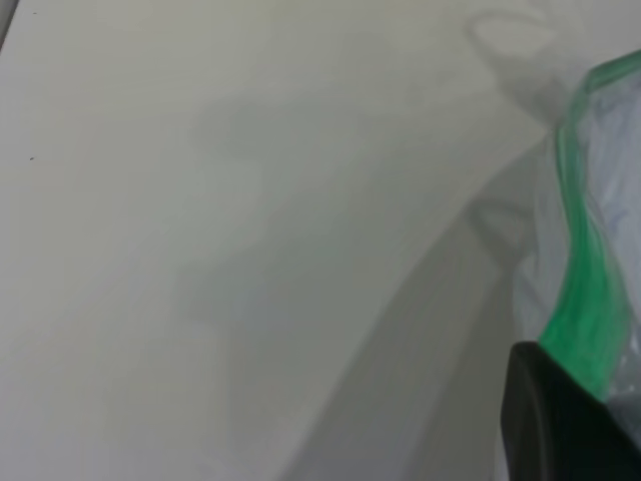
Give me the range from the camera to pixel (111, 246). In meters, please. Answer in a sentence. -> Seen from the camera, pixel (111, 246) lies at a depth of 0.309 meters.
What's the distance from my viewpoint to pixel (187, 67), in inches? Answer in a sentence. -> Looking through the camera, pixel (187, 67) is about 14.0 inches away.
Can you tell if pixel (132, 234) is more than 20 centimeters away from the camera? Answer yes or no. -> Yes
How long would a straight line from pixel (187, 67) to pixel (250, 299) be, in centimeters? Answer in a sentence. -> The estimated distance from pixel (250, 299) to pixel (187, 67) is 14.8 centimeters.
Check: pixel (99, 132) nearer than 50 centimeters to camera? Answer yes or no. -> Yes
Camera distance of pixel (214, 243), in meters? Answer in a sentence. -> Seen from the camera, pixel (214, 243) lies at a depth of 0.311 meters.
